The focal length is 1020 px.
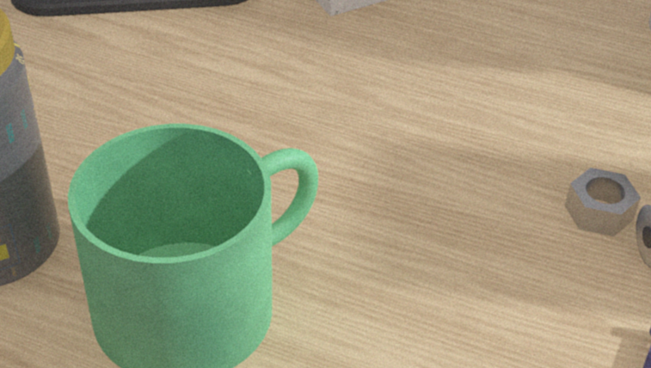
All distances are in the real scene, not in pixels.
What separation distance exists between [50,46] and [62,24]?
24mm

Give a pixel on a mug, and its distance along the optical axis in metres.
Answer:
(177, 216), 0.509 metres

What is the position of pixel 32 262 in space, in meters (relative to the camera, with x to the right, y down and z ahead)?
(-0.144, 0.039, 0.499)

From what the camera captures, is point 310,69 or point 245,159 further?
point 310,69

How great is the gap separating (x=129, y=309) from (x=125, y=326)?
0.56 inches

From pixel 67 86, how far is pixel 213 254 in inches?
9.90

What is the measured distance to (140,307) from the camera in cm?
42.9

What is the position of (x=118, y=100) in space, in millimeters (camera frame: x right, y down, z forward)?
(-125, -51, 612)

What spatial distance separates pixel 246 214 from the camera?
19.27 inches

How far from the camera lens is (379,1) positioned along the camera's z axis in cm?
69.6

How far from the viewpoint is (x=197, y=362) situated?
0.456m

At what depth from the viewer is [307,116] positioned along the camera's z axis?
0.606m

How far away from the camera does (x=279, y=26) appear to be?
0.674m

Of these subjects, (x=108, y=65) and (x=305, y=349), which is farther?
(x=108, y=65)

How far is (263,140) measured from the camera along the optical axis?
0.589 metres

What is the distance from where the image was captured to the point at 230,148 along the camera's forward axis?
46.9cm

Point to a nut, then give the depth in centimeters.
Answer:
[606, 192], 55.6 centimeters

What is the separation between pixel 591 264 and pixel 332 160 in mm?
153
